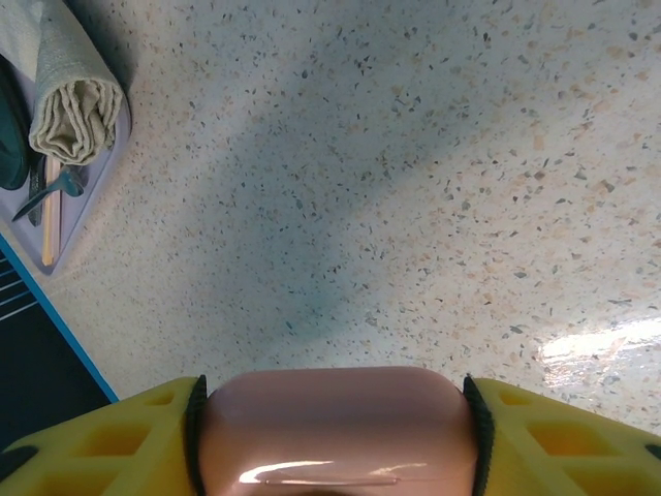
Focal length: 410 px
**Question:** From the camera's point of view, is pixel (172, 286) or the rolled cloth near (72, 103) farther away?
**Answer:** I'd go with pixel (172, 286).

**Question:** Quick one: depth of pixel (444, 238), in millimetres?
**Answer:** 173 mm.

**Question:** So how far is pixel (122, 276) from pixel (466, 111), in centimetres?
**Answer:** Best guess: 33.1 cm.

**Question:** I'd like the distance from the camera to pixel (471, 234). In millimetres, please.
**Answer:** Roughly 165 mm from the viewpoint.

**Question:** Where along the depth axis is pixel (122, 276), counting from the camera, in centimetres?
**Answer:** Pixel (122, 276) sits about 36.4 cm away.

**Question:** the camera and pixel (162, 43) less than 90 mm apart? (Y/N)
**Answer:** N

